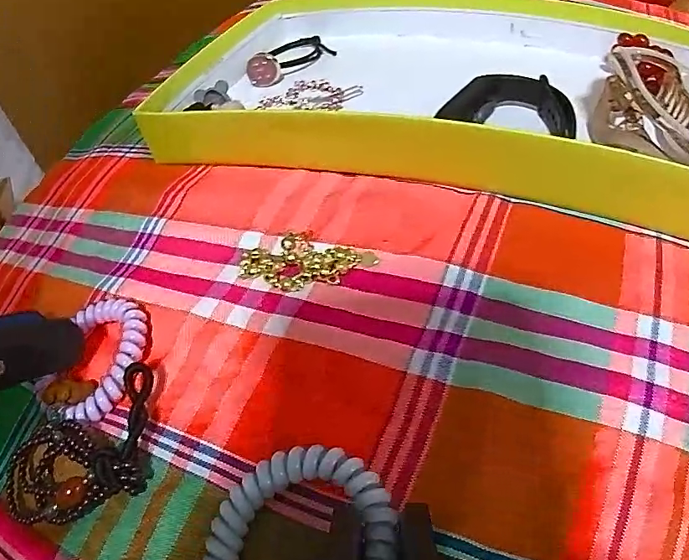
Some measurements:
> Is point (x=577, y=213) at less than 0.09m from the camera? Write 1 for yes and 0 for no.
0
> Verify: point (x=261, y=295) has smaller depth from the camera than point (x=530, y=23). Write 1 for yes and 0 for no.
1
> Where along the depth axis is point (x=166, y=106), counting from the camera?
0.257m
> How much distance separates the camera from point (x=6, y=89)?
0.901m
> i need the depth for point (x=217, y=315)
0.181m
> I'd like the distance from the camera to point (x=455, y=355).
0.150m
